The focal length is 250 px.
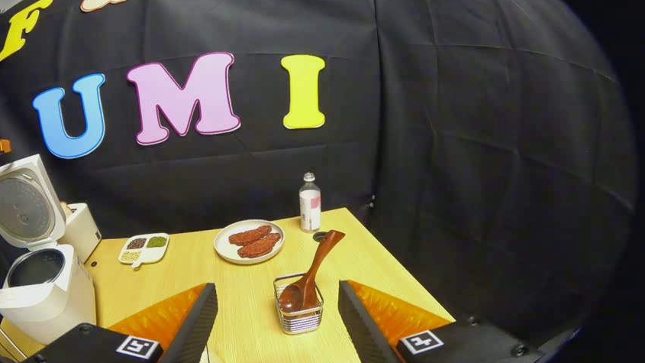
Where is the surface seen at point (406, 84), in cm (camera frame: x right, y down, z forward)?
(36.4, -44.1, 89.6)

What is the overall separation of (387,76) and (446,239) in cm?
79.4

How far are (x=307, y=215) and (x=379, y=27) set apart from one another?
3.213 ft

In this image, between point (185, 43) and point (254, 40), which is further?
point (254, 40)

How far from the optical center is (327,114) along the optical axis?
897 mm

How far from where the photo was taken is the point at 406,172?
0.99 meters

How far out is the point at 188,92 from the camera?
2.096 ft

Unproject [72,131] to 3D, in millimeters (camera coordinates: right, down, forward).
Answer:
(-816, -197, 468)

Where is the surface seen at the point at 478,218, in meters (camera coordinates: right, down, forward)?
(0.586, 0.152, 0.755)

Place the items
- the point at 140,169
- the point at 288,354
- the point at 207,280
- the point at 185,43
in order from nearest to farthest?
the point at 288,354, the point at 207,280, the point at 185,43, the point at 140,169

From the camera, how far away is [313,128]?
2.913ft

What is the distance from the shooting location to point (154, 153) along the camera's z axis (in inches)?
25.74

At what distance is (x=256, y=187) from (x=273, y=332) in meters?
0.60

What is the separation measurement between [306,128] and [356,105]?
24.7cm

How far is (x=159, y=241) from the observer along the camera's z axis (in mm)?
600

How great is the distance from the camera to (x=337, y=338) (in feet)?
1.15

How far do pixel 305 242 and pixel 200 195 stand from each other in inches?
16.55

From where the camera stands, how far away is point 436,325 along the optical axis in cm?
8.4

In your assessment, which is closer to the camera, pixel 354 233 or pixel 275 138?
pixel 354 233

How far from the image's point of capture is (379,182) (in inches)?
43.27

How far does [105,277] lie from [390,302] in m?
0.71

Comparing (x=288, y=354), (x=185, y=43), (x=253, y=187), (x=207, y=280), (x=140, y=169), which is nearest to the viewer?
(x=288, y=354)

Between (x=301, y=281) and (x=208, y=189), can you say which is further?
(x=208, y=189)
